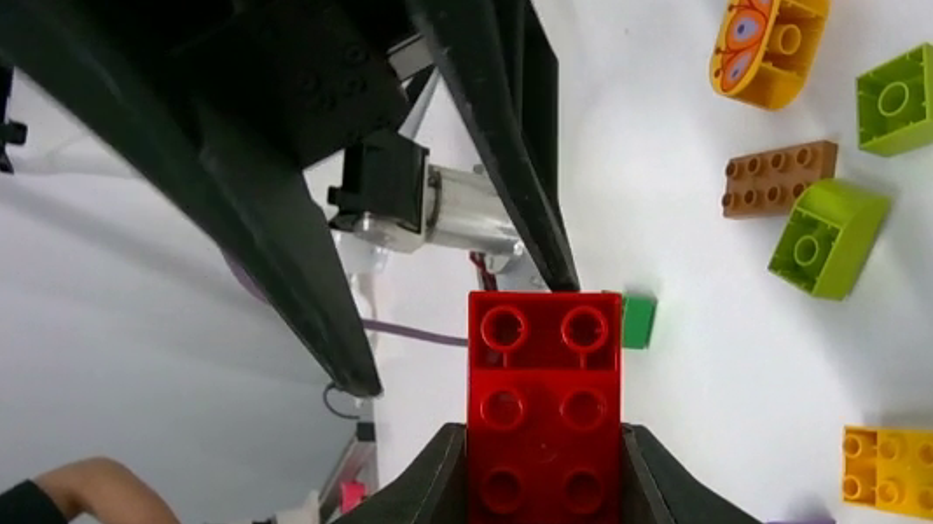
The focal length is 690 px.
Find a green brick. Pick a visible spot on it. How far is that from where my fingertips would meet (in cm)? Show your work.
Where the fingertips would meet: pixel (545, 440), depth ≈ 14.9 cm
Green brick: pixel (907, 96), depth ≈ 26.2 cm
Ahead = object depth − fingertip depth = 26.2 − 14.9 = 11.3 cm
Right of the fingertips ≈ 13.7 cm
Down from the fingertips ≈ -11.5 cm
Total distance = √(ahead² + right² + down²) = √(11.3² + 13.7² + (-11.5)²) = 21.2 cm
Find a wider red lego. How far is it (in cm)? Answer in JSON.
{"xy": [542, 350], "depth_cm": 14.0}
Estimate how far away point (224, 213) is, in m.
0.148
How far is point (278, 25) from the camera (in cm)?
16.5
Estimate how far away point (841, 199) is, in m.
0.290
